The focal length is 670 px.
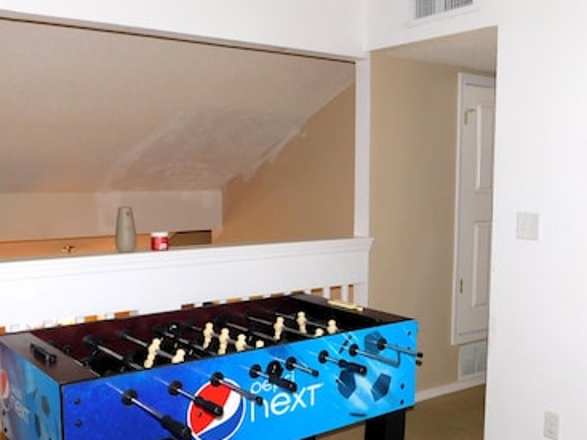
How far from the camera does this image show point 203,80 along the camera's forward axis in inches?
161

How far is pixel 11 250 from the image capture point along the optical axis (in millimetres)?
5400

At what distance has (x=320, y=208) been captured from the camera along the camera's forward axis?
15.2 ft

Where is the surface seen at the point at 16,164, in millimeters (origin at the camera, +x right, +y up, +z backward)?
(-1725, 346, -4257)

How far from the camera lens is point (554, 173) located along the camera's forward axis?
2.95 metres

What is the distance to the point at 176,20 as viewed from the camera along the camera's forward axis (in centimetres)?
321

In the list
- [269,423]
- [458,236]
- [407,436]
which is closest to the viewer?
[269,423]

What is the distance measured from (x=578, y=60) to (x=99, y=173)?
3156 mm

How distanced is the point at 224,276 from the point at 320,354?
1195mm

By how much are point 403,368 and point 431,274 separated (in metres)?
1.74

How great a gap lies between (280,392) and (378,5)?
2410 mm

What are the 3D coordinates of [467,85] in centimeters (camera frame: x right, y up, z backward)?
(114, 87, -440)

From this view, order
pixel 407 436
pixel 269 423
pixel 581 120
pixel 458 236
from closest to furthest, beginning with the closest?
pixel 269 423
pixel 581 120
pixel 407 436
pixel 458 236

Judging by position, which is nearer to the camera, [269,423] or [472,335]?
[269,423]

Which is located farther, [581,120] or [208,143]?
[208,143]

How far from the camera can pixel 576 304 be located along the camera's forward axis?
9.45 ft

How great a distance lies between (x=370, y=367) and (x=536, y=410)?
103 cm

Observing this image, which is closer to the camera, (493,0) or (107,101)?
(493,0)

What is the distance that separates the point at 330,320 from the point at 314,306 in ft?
0.80

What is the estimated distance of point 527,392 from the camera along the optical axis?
3092 mm

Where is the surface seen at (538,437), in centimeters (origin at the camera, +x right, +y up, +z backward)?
(113, -101, -304)

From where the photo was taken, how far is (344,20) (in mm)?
3825

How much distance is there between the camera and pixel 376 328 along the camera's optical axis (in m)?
2.57
